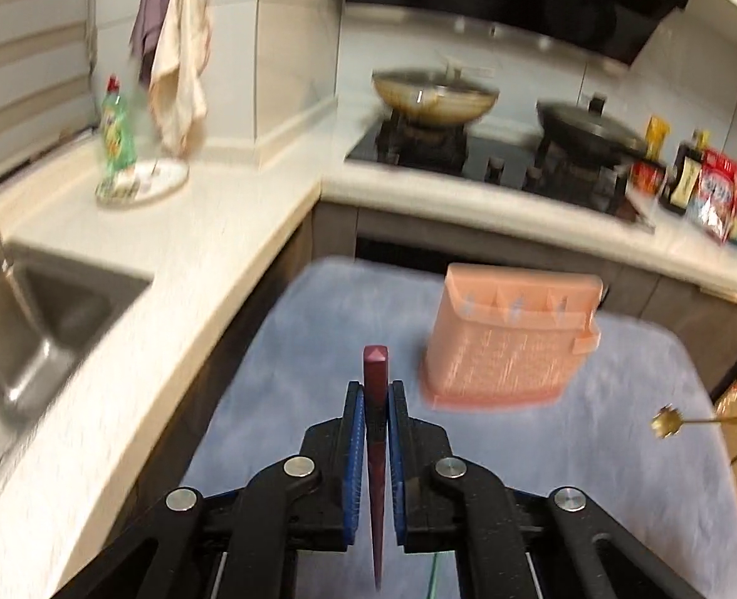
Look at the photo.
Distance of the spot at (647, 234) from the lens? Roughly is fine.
0.72 metres
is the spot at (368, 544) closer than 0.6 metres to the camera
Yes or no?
Yes
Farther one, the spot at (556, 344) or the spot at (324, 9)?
The spot at (324, 9)
